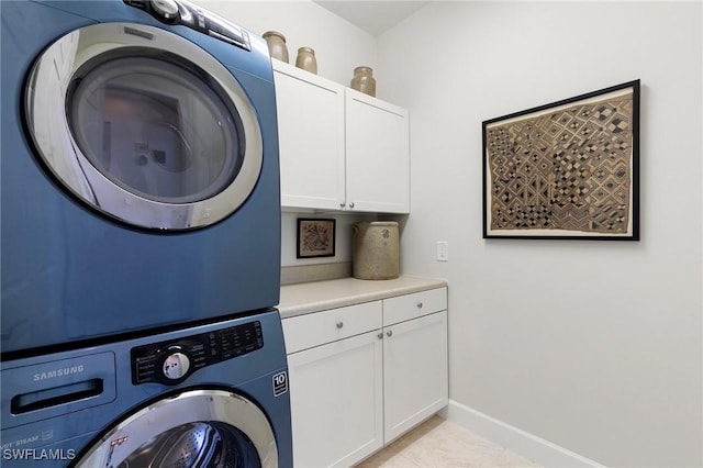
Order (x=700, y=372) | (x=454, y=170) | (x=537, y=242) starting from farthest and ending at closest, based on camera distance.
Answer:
(x=454, y=170), (x=537, y=242), (x=700, y=372)

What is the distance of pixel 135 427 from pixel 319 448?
3.08 ft

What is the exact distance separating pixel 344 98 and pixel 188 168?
4.23 ft

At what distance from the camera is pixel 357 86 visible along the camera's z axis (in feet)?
6.88

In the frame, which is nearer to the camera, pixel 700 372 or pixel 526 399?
pixel 700 372

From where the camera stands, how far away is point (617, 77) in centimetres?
140

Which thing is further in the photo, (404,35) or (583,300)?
(404,35)

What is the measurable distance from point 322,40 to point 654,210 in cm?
207

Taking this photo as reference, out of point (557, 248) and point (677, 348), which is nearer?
point (677, 348)

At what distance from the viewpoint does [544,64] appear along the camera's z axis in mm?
1626

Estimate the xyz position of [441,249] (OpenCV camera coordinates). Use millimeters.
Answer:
(574, 102, 2068)

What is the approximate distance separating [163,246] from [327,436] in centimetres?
116

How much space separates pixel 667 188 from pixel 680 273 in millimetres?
339

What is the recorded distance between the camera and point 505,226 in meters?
1.75

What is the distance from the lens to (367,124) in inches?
78.7

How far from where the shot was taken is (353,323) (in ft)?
4.95

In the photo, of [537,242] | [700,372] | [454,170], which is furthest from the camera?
[454,170]

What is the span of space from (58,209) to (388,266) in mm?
1658

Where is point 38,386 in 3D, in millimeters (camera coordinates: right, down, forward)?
(-580, 282, 599)

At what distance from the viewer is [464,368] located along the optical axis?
6.43 ft

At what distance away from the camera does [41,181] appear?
23.6 inches

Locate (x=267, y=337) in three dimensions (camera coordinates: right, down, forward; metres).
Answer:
(-0.23, 0.29, 0.90)

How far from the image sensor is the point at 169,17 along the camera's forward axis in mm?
756
